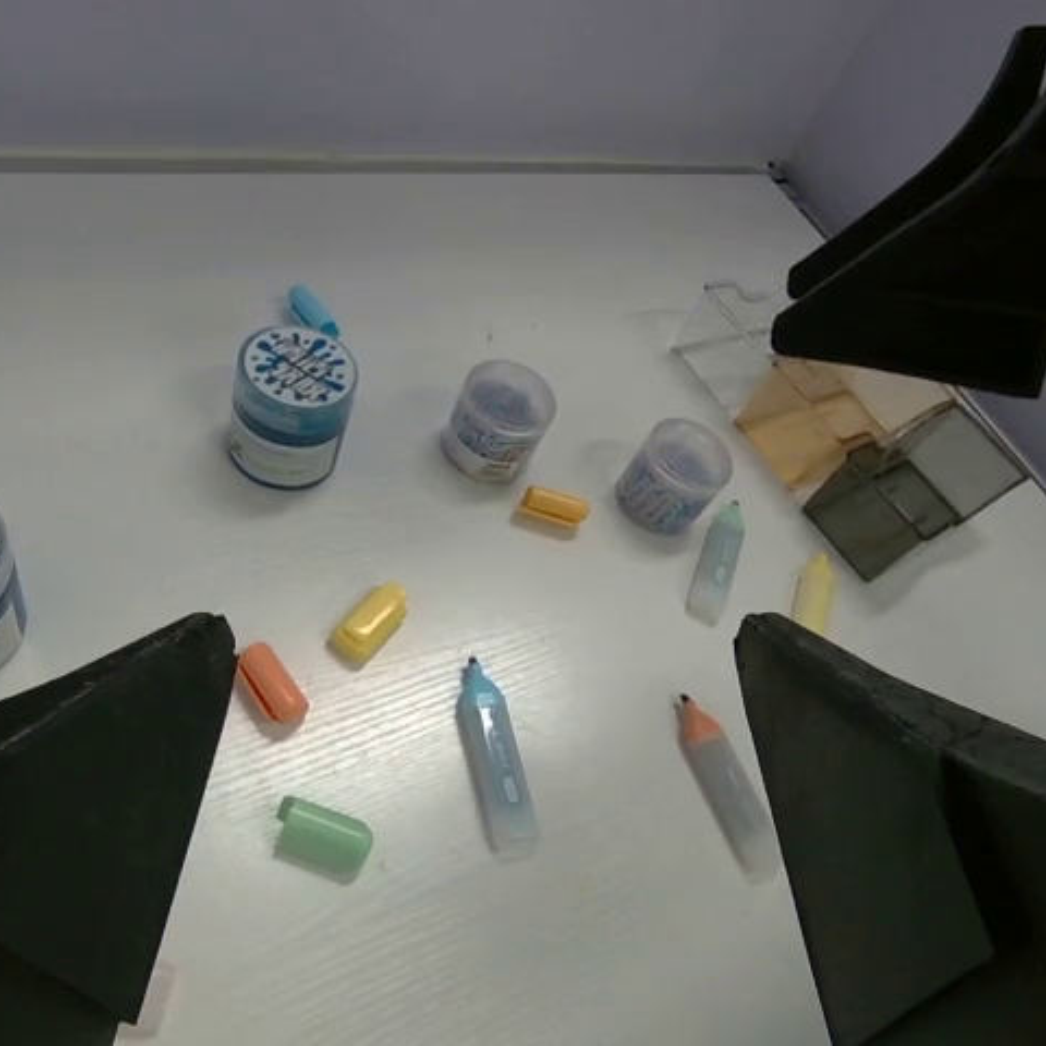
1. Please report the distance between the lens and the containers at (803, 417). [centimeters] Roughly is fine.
61 cm
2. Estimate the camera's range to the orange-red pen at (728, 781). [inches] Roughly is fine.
18 in
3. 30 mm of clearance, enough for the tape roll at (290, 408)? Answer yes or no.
No
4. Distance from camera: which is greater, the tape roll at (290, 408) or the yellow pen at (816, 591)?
The yellow pen
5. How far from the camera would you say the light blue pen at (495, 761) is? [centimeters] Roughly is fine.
43 cm
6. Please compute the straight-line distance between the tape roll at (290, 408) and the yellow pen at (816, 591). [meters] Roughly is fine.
0.36 m
